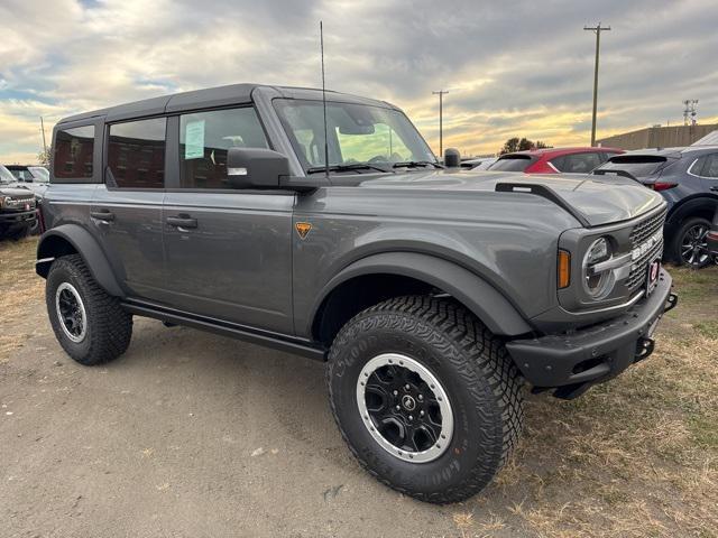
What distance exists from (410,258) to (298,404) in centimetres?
165

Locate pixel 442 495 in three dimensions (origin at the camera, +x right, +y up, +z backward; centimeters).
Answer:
(37, -101, -239)

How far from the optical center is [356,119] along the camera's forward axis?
3.43 metres

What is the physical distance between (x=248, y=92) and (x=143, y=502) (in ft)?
7.32

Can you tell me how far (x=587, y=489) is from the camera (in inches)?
99.7

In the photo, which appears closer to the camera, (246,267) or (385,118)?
(246,267)

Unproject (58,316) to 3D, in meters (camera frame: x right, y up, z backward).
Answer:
(-2.45, -0.39, -4.38)

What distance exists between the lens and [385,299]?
2.89 m

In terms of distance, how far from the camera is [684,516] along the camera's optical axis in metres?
2.32

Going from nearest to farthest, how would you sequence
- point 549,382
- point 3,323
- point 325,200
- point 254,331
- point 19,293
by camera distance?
point 549,382 → point 325,200 → point 254,331 → point 3,323 → point 19,293

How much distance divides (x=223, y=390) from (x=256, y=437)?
0.76m

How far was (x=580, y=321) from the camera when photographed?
2105 millimetres

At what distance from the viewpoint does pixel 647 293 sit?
2.63m

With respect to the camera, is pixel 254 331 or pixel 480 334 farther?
pixel 254 331

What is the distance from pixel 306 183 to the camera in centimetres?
269

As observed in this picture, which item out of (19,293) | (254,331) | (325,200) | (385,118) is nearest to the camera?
(325,200)

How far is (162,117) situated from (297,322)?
1760mm

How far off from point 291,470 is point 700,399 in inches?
99.5

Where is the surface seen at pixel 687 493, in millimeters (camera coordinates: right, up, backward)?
(1500, -1028, -2453)

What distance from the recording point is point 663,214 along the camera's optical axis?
2.93m

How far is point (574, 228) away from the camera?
2.04 m

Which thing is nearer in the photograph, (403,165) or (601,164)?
(403,165)

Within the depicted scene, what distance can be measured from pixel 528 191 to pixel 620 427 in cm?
168
